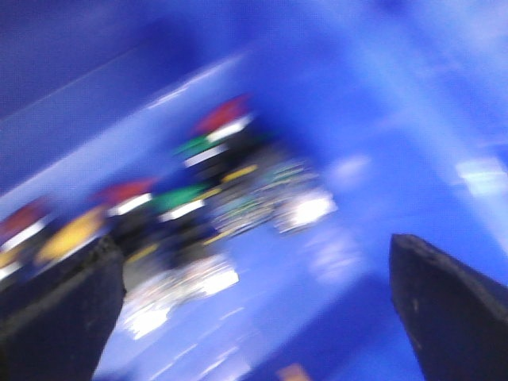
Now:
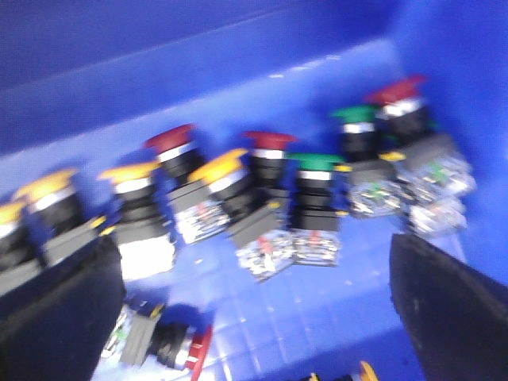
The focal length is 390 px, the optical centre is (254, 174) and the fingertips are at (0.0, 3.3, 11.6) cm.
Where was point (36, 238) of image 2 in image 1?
out of view
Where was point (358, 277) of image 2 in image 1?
[266, 282]
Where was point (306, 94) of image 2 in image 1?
[155, 134]
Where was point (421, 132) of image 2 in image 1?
[254, 146]
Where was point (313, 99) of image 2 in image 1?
[162, 138]
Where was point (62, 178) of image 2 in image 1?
out of view
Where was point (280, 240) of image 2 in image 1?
[167, 281]
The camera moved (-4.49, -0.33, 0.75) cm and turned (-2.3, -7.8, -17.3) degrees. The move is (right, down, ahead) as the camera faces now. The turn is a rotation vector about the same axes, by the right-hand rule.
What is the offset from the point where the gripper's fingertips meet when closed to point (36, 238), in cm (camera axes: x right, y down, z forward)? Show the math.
Match in image 1: out of view, so can't triangulate
Estimated depth ≈ 26.6 cm
Right of the camera ≈ -14.7 cm
Down from the camera ≈ 4.3 cm
From the fingertips = (right, down, depth) − fingertips = (-14.7, 4.3, 26.6) − (0.0, 3.3, 11.6) = (-14.7, 1.0, 15.0) cm
Between the fingers? no
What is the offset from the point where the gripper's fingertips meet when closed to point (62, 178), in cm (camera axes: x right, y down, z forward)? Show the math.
Match in image 1: out of view, so can't triangulate
Estimated depth ≈ 25.5 cm
Right of the camera ≈ -12.4 cm
Down from the camera ≈ 0.2 cm
From the fingertips = (right, down, depth) − fingertips = (-12.4, 0.2, 25.5) − (0.0, 3.3, 11.6) = (-12.4, -3.1, 13.9) cm
Between the fingers? no
